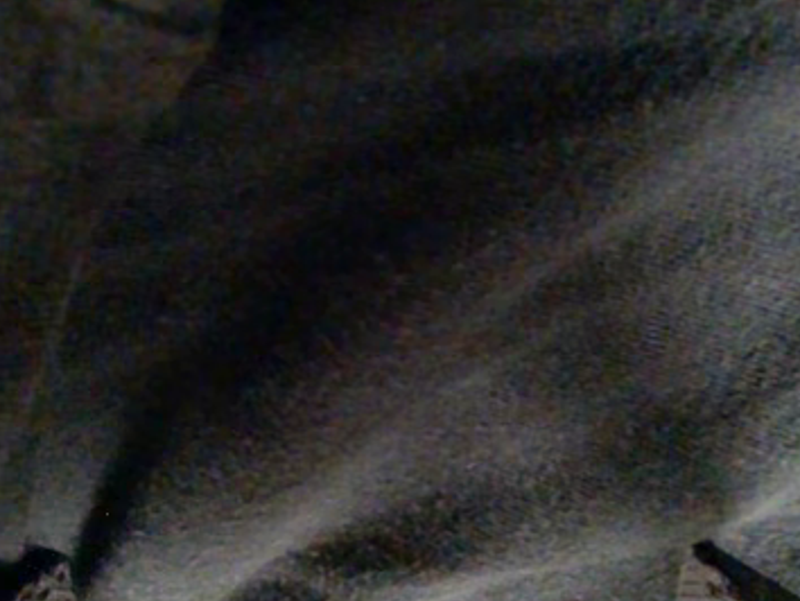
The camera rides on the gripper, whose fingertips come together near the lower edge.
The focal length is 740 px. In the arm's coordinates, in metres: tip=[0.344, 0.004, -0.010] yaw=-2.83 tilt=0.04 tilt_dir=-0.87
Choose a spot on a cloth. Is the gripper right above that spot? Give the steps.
Cloth: pixel (572, 269)
Going straight down, the gripper lands at: (376, 589)
Offset right in the picture ≈ 0.021 m
Offset up in the picture ≈ 0.043 m
Picture right, in the arm's axes = (cos(yaw), sin(yaw)) = (cos(-2.83), sin(-2.83)) = (-0.952, -0.307)
Picture up, in the arm's axes = (-sin(yaw), cos(yaw)) = (0.307, -0.952)
Move = offset right · picture right + offset up · picture up = 0.021 · (-0.952, -0.307) + 0.043 · (0.307, -0.952) = (-0.007, -0.047) m
Target = tip + move = (0.344, 0.004) + (-0.007, -0.047) = (0.337, -0.043) m
Distance to move = √((-0.007)² + (-0.047)²) = 0.048 m
Lined up (within 0.02 m)? 0.048 ≥ 0.02, so no
